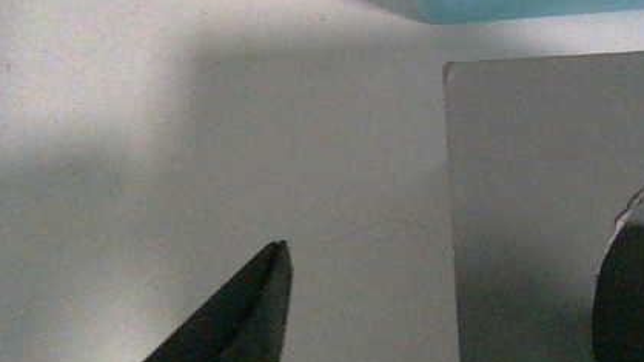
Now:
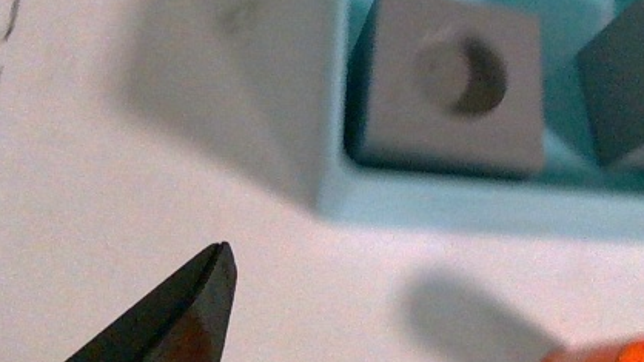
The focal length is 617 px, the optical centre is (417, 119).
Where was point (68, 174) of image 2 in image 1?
[22, 12]
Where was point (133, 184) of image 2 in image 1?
[114, 10]
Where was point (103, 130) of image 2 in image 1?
out of view
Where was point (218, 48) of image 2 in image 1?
out of view
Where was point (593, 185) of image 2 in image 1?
out of view
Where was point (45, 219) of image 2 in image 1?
out of view
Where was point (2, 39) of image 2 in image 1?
out of view
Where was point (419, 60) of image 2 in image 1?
out of view
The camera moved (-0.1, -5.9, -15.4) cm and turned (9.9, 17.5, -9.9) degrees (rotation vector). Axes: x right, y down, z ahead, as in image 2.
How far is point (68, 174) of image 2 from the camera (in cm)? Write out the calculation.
Match in image 1: (22, 12)
Lens distortion: small
Without the rotation = (22, 12) rotated by (-9.9, -17.5, 9.9) degrees = (-276, 2)
Disparity in x = -276 - 68 = -344 px
Pixels from centre = -276 - 417 = -693 px
Depth = (focal length × move right - pixels from centre × move ahead) / disparity = (617 × (-0.1) - (-693) × (-15.4)) / (-344) = (-61.7 - 10672.2) / (-344) = -10733.9 / (-344) = 31.2 cm
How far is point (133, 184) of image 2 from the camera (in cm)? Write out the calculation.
Match in image 1: (114, 10)
Lens distortion: small
Without the rotation = (114, 10) rotated by (-9.9, -17.5, 9.9) degrees = (-136, 27)
Disparity in x = -136 - 133 = -269 px
Pixels from centre = -136 - 417 = -553 px
Depth = (focal length × move right - pixels from centre × move ahead) / disparity = (617 × (-0.1) - (-553) × (-15.4)) / (-269) = (-61.7 - 8516.2) / (-269) = -8577.9 / (-269) = 31.9 cm
